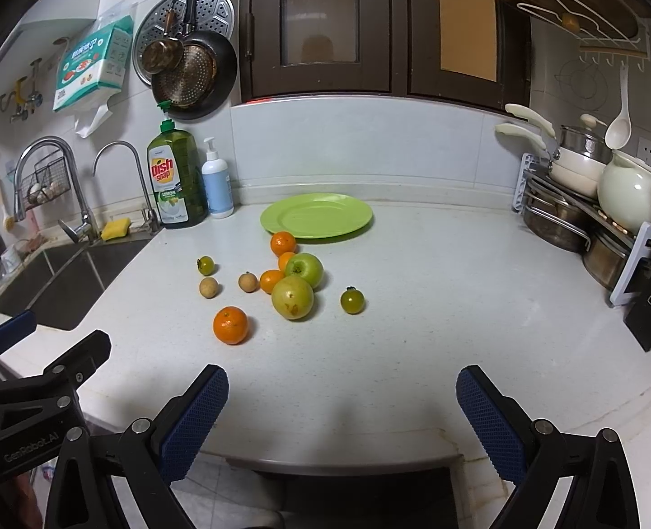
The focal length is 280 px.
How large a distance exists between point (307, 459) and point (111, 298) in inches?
16.33

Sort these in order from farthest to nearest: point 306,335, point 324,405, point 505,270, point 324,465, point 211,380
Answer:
point 505,270 → point 306,335 → point 324,405 → point 324,465 → point 211,380

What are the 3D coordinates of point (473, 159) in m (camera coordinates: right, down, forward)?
(0.357, -0.265, 0.580)

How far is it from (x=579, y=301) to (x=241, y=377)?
51.2cm

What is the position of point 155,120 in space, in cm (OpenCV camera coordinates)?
(-43.9, -37.5, 55.0)

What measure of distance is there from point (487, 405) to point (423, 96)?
0.702m

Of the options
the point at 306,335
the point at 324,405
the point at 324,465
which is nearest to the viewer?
the point at 324,465

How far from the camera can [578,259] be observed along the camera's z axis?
42.0cm

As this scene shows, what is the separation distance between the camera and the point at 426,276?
392 millimetres

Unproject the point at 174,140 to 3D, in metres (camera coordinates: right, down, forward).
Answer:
(-0.318, -0.263, 0.481)

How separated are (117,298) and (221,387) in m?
0.414

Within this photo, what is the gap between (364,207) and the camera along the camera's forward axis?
0.563 meters

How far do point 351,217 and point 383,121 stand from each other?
0.240m

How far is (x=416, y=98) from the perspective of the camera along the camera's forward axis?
56.9cm

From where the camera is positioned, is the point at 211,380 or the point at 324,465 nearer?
the point at 211,380

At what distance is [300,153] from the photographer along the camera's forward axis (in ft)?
2.002

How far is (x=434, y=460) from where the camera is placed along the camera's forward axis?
175mm

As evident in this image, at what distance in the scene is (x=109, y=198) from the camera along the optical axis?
2.202 ft

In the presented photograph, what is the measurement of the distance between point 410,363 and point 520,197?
589 millimetres

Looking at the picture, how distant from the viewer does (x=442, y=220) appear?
0.556 m

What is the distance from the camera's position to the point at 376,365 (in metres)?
0.266

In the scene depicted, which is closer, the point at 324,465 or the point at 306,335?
the point at 324,465

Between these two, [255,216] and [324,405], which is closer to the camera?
[324,405]
